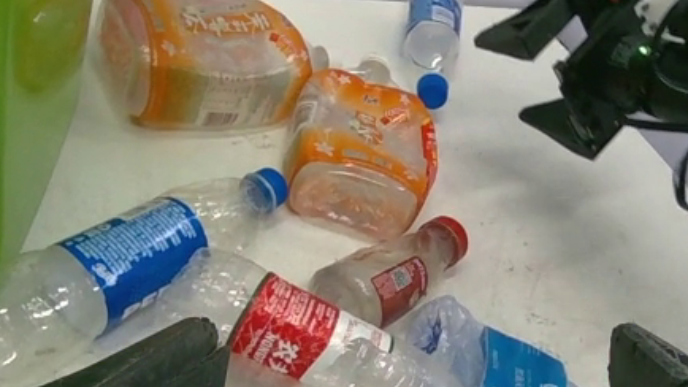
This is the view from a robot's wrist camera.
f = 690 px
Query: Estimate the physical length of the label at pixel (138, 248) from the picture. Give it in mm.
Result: 71 millimeters
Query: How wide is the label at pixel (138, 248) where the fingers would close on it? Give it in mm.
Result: 49 millimeters
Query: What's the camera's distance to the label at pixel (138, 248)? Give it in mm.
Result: 388 millimeters
